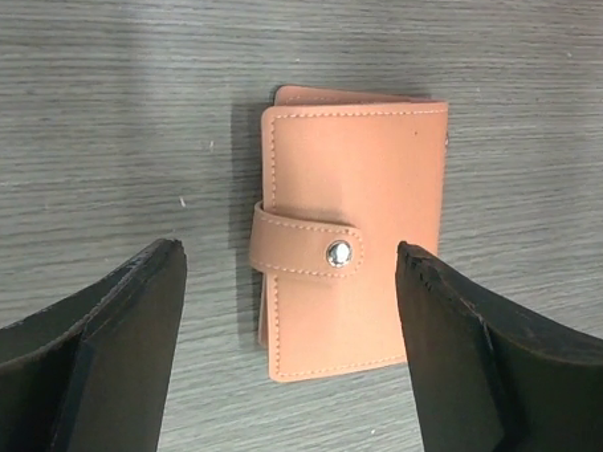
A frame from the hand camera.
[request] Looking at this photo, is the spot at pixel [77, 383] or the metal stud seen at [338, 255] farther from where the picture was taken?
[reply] The metal stud seen at [338, 255]
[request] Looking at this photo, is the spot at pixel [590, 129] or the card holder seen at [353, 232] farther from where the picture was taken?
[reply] The spot at pixel [590, 129]
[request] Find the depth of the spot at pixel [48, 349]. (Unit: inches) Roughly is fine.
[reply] About 3 in
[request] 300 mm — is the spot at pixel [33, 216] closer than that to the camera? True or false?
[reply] True
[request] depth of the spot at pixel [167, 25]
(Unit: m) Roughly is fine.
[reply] About 0.17 m
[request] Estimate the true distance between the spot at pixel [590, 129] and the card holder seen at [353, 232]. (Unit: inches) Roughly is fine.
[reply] About 6 in
